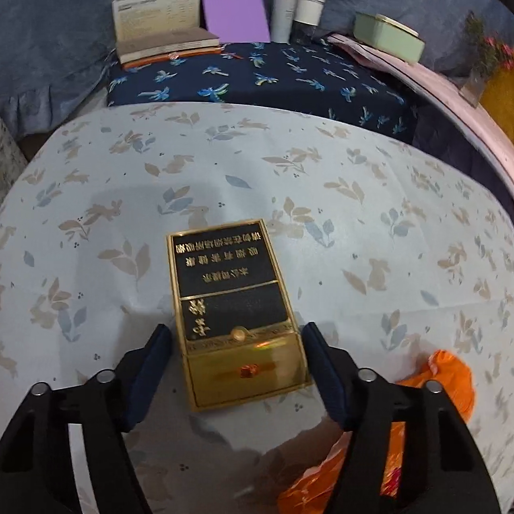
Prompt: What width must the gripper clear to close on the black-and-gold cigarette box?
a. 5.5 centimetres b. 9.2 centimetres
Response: a

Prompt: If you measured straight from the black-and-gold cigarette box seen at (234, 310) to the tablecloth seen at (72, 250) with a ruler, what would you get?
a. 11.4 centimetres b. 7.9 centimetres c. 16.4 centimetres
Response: a

